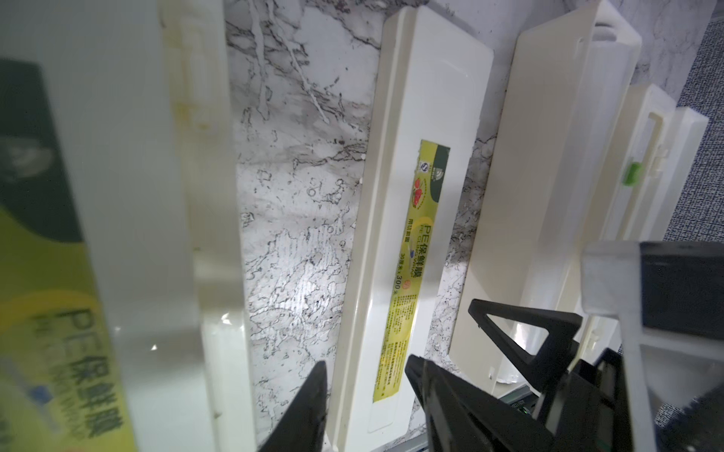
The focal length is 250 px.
For this photo, is point (337,156) or point (607,419) closer to the camera?

point (607,419)

Is point (668,280) in front of point (491,146), as seen from the camera?

yes

what is distance of point (498,292) to the camera
Give it in m.

approx. 0.246 metres

Point (463,351) and point (75,419): which is further from the camera?

point (463,351)

What is the true 3D distance from point (463,351) to point (607,419)? Give it in m.

approx. 0.182 metres

